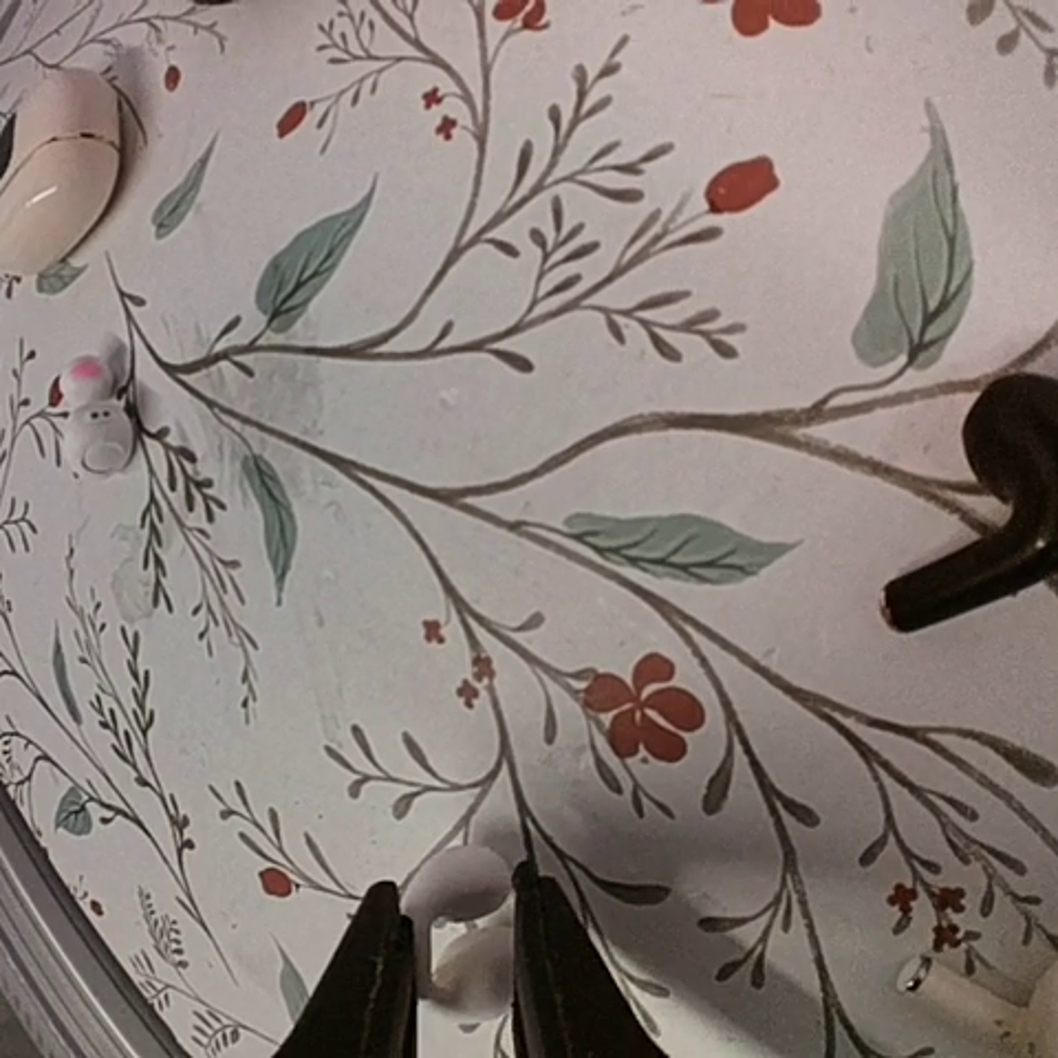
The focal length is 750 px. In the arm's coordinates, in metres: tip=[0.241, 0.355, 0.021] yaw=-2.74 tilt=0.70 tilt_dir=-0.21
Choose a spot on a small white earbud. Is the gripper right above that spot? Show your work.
Small white earbud: at (455, 889)
Going straight down, the gripper lands at: (518, 865)
Offset right in the image ≈ -0.001 m
Offset up in the image ≈ 0.003 m
Image right, in the arm's axes = (cos(yaw), sin(yaw)) = (cos(-2.74), sin(-2.74)) = (-0.920, -0.391)
Image up, in the arm's axes = (-sin(yaw), cos(yaw)) = (0.391, -0.920)
Move = offset right * image right + offset up * image up = -0.001 * (-0.920, -0.391) + 0.003 * (0.391, -0.920) = (0.002, -0.002) m
Goal = tip + move = (0.241, 0.355) + (0.002, -0.002) = (0.243, 0.353) m
Length of the move = sqrt(0.002^2 + (-0.002)^2) = 0.003 m
Lined up (within 0.02 m)? 0.003 < 0.02, so yes
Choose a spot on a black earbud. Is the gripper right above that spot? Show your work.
Black earbud: at (1012, 497)
Going straight down, the gripper lands at: (518, 865)
Offset right in the image ≈ 0.063 m
Offset up in the image ≈ 0.056 m
Image right, in the arm's axes = (cos(yaw), sin(yaw)) = (cos(-2.74), sin(-2.74)) = (-0.920, -0.391)
Image up, in the arm's axes = (-sin(yaw), cos(yaw)) = (0.391, -0.920)
Move = offset right * image right + offset up * image up = 0.063 * (-0.920, -0.391) + 0.056 * (0.391, -0.920) = (-0.036, -0.076) m
Goal = tip + move = (0.241, 0.355) + (-0.036, -0.076) = (0.205, 0.279) m
Length of the move = sqrt((-0.036)^2 + (-0.076)^2) = 0.084 m
Lined up (within 0.02 m)? 0.084 >= 0.02, so no
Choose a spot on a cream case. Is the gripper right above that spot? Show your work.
Cream case: at (54, 166)
Going straight down, the gripper lands at: (518, 865)
Offset right in the image ≈ -0.101 m
Offset up in the image ≈ 0.133 m
Image right, in the arm's axes = (cos(yaw), sin(yaw)) = (cos(-2.74), sin(-2.74)) = (-0.920, -0.391)
Image up, in the arm's axes = (-sin(yaw), cos(yaw)) = (0.391, -0.920)
Move = offset right * image right + offset up * image up = -0.101 * (-0.920, -0.391) + 0.133 * (0.391, -0.920) = (0.145, -0.083) m
Goal = tip + move = (0.241, 0.355) + (0.145, -0.083) = (0.386, 0.272) m
Length of the move = sqrt(0.145^2 + (-0.083)^2) = 0.167 m
Lined up (within 0.02 m)? 0.167 >= 0.02, so no
